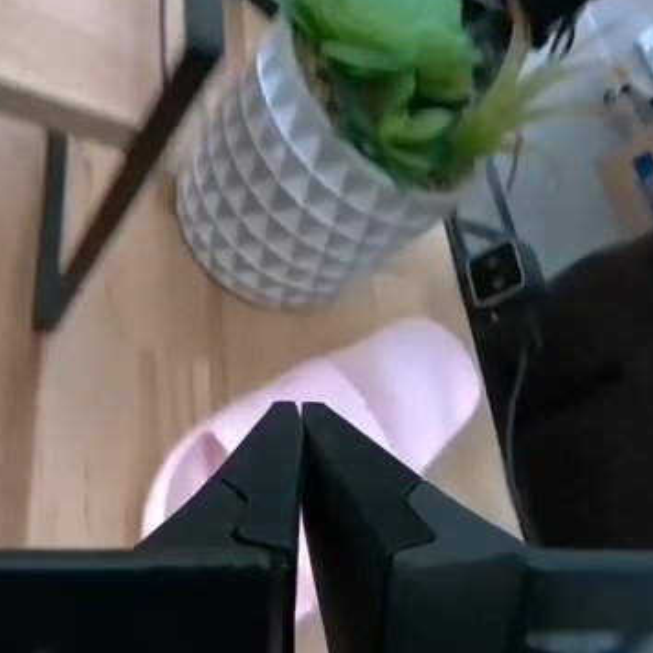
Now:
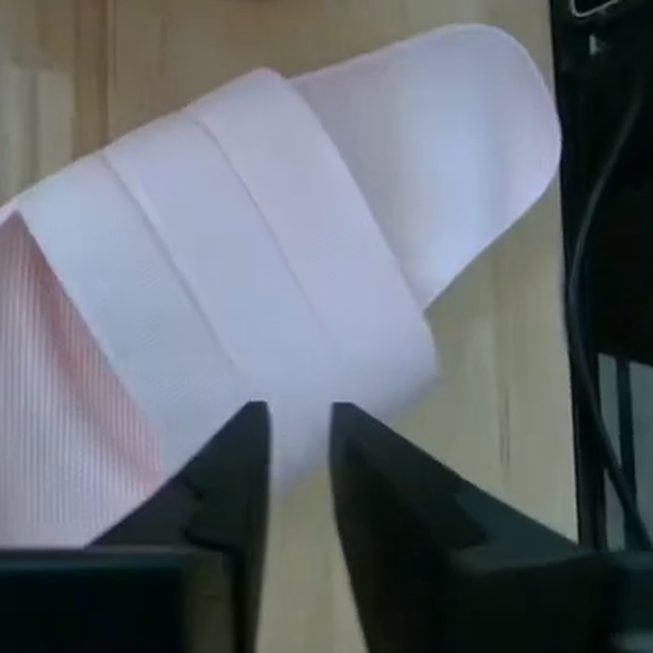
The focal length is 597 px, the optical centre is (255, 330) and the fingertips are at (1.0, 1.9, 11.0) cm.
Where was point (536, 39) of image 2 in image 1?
[458, 317]
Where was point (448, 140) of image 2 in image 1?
[414, 386]
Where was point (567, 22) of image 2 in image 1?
[475, 307]
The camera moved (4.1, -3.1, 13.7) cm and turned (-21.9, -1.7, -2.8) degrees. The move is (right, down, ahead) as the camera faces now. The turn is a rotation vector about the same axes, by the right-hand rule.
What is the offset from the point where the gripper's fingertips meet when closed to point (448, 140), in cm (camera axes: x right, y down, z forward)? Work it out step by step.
Same point in image 1: (414, 386)
Lens distortion: small, but the point shifts too little to triangulate reliably
Depth by eye ≈ 17.9 cm
Right of the camera = (x − centre x) × depth / focal length = (448 − 255) × 17.9 / 597 = 5.8 cm
Down from the camera = (y − centre y) × depth / focal length = (140 − 330) × 17.9 / 597 = -5.7 cm
From the fingertips = (right, down, depth) − fingertips = (5.8, -5.7, 17.9) − (1.0, 1.9, 11.0) = (4.8, -7.6, 6.9) cm
If I closed now, would that point be between the fingertips? no
